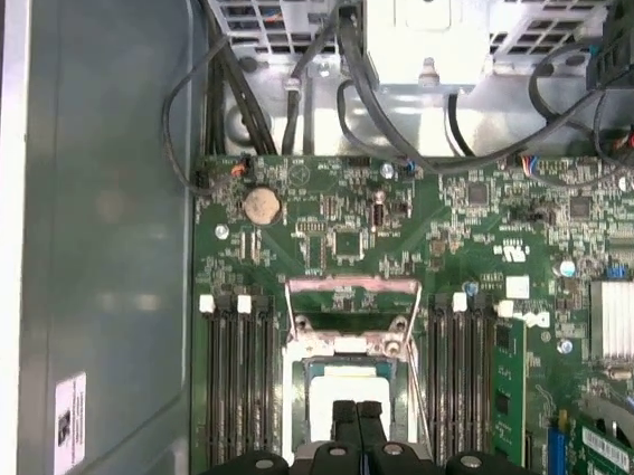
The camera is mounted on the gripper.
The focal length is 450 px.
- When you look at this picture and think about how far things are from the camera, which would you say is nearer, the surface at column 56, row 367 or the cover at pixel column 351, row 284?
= surface at column 56, row 367
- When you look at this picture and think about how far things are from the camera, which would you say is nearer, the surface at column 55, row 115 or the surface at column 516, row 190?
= surface at column 55, row 115
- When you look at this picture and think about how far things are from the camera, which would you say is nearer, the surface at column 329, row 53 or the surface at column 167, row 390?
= surface at column 167, row 390
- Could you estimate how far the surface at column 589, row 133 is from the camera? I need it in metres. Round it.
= 0.25
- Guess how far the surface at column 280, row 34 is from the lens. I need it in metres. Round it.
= 0.24
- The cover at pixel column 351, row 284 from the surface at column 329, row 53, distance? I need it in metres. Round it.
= 0.14
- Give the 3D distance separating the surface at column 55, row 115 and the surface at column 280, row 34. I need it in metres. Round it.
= 0.14
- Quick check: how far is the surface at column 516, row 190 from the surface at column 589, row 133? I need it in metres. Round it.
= 0.05
